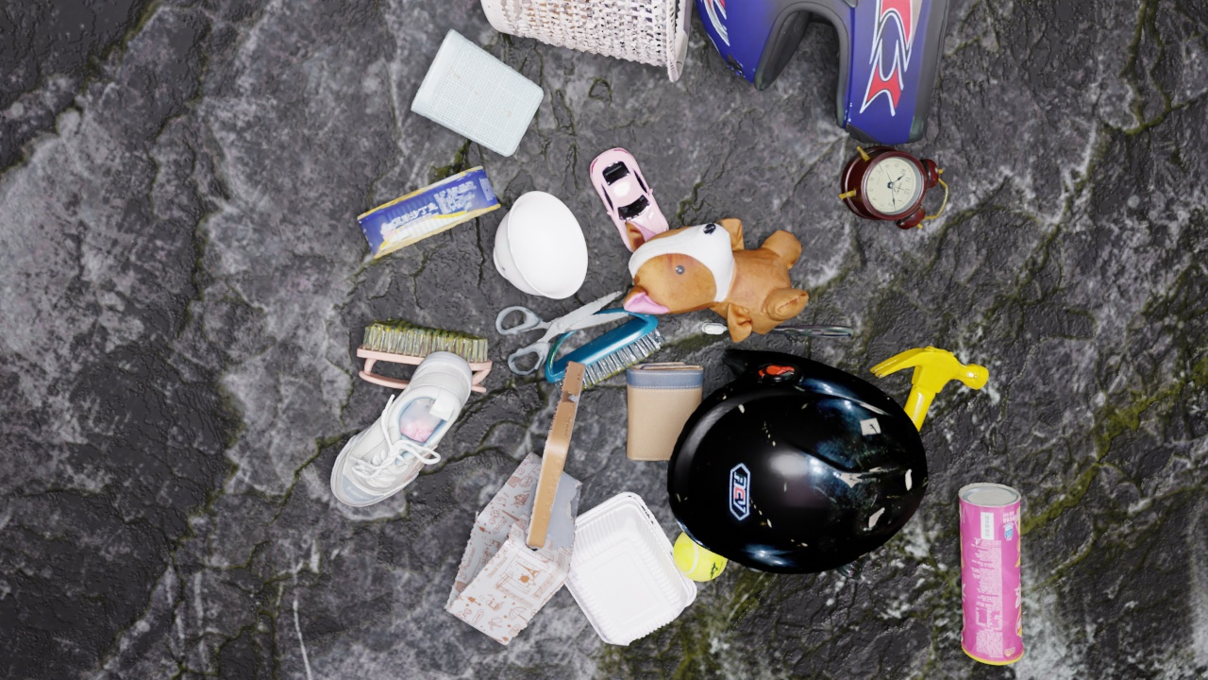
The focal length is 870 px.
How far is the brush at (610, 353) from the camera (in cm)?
98.0
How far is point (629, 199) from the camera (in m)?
0.941
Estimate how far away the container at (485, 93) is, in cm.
90.2
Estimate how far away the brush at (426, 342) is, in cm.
97.1
